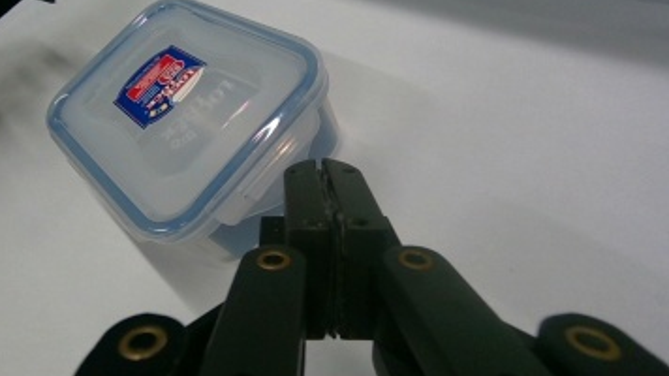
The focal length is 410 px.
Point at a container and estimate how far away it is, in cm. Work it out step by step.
Position in the image: (192, 109)
Edge pixels: (107, 205), (288, 33)
Size in pixels = √((288 − 107)² + (205 − 33)²) = 250 px
Physical size ≈ 9.4 cm
Depth = focal length × physical size ÷ size in pixels = 410 × 9.4 ÷ 250 = 15.4 cm
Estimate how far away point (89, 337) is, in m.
0.184
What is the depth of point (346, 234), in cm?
7.8
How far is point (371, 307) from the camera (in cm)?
7.7
